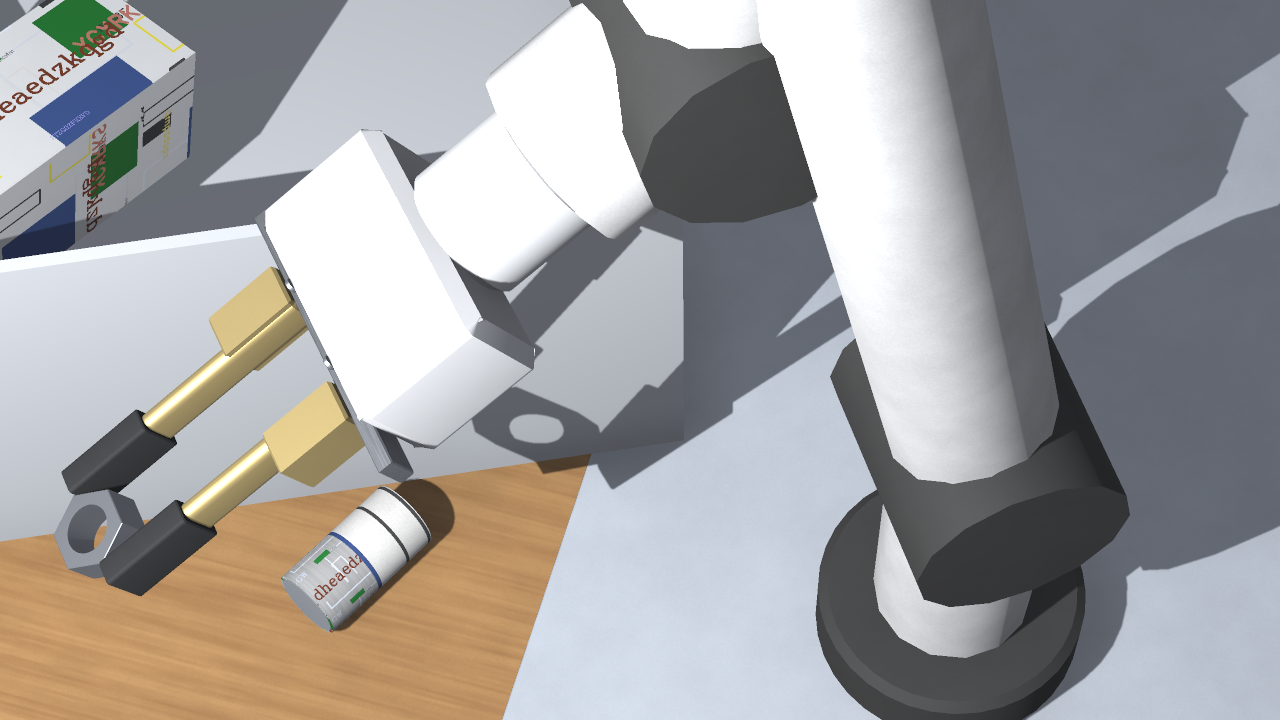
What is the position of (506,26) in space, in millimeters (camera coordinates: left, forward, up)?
(66, 1440, 165)

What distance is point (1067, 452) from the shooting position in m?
1.09

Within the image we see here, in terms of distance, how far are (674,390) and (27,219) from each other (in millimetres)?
290

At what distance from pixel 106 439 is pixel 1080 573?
471 millimetres

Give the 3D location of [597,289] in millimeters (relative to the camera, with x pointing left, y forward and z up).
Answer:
(18, 1199, 29)

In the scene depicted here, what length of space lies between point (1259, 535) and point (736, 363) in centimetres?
24.9

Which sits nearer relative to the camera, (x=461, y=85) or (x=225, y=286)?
(x=225, y=286)

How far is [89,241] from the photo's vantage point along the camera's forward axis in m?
1.38

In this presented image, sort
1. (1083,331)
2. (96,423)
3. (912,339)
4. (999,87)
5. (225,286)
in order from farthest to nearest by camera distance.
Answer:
(1083,331), (96,423), (225,286), (912,339), (999,87)

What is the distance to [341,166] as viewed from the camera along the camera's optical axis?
93.9 centimetres

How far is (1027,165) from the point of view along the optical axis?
55.02 inches

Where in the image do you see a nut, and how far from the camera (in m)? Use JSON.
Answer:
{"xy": [86, 525], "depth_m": 0.975}

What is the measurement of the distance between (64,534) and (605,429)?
0.38 meters

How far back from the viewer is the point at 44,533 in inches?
51.41

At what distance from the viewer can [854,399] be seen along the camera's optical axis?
113.4cm

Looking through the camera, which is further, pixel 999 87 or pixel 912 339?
pixel 912 339

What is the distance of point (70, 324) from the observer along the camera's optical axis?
1.16 metres

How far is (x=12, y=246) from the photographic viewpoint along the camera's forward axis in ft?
4.07
